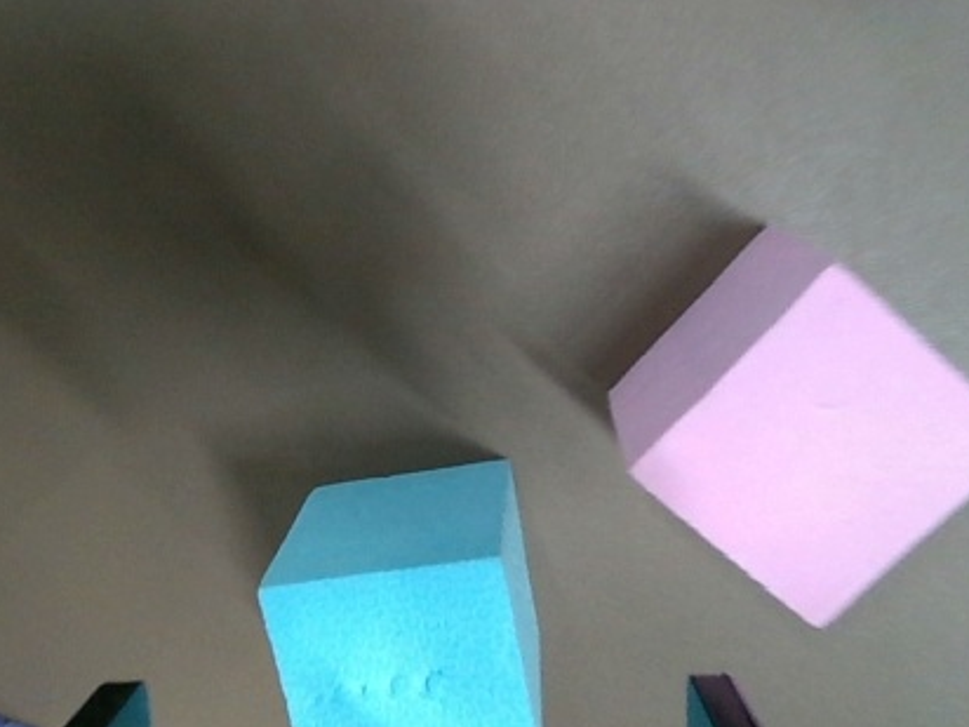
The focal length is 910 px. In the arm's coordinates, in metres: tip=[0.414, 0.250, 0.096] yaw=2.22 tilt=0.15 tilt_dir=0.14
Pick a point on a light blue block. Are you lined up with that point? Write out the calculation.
Light blue block: pixel (408, 629)
Going straight down, the gripper lands at: (445, 572)
Offset right in the picture ~ -0.009 m
Offset up in the picture ~ -0.015 m
Picture right, in the arm's axes = (cos(yaw), sin(yaw)) = (cos(2.22), sin(2.22)) = (-0.605, 0.797)
Picture up, in the arm's axes = (-sin(yaw), cos(yaw)) = (-0.797, -0.605)
Move = offset right * picture right + offset up * picture up = -0.009 * (-0.605, 0.797) + (-0.015) * (-0.797, -0.605) = (0.017, 0.002) m
Goal = tip + move = (0.414, 0.250) + (0.017, 0.002) = (0.431, 0.252) m
Distance to move = sqrt(0.017**2 + 0.002**2) = 0.017 m
Lined up (within 0.02 m)? 0.017 < 0.02, so yes
